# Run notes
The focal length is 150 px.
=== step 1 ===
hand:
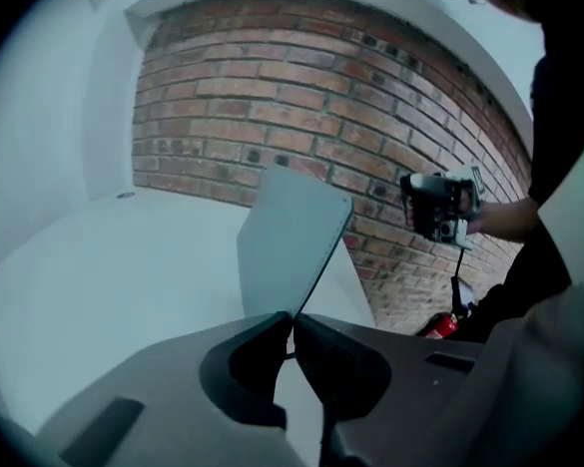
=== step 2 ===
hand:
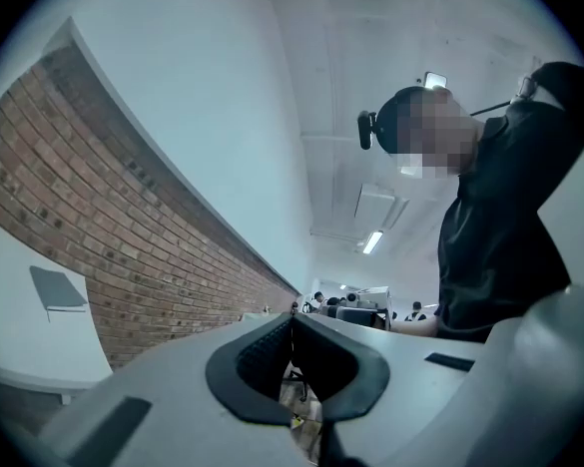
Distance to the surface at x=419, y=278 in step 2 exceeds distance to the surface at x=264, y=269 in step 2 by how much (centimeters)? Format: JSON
{"value_cm": 179.3}
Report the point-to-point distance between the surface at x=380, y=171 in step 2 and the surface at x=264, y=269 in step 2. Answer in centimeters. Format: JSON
{"value_cm": 227.2}
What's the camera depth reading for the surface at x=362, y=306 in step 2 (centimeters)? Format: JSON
{"value_cm": 26.6}
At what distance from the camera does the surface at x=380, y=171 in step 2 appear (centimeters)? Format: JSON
{"value_cm": 204.5}
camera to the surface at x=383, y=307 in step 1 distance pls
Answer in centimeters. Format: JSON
{"value_cm": 63.3}
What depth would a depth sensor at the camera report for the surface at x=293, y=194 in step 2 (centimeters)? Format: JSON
{"value_cm": 218.6}
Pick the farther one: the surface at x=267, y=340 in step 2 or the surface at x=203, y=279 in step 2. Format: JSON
{"value": "surface at x=203, y=279 in step 2"}
